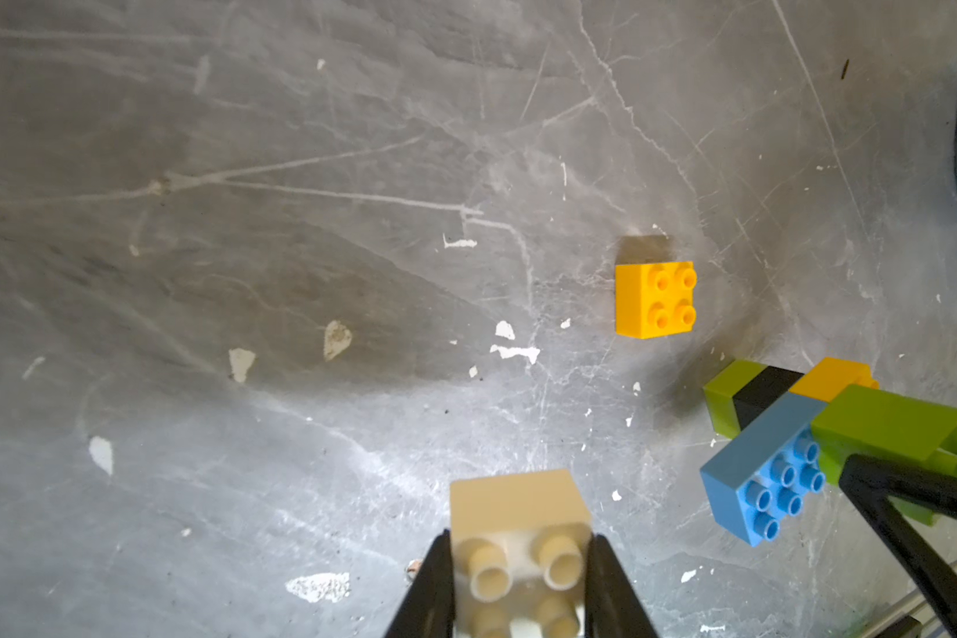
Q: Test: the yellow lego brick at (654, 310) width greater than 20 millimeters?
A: Yes.
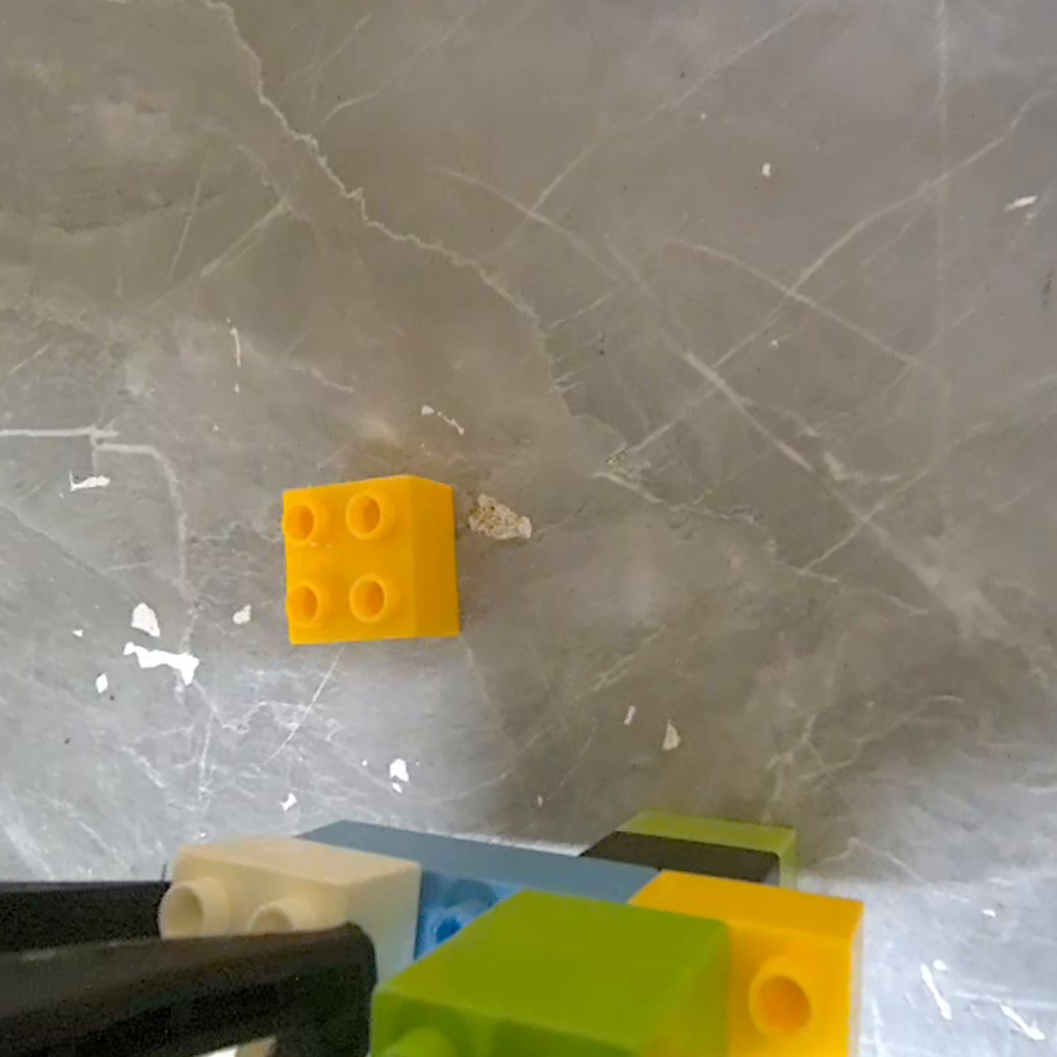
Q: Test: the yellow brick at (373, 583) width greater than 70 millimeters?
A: No.
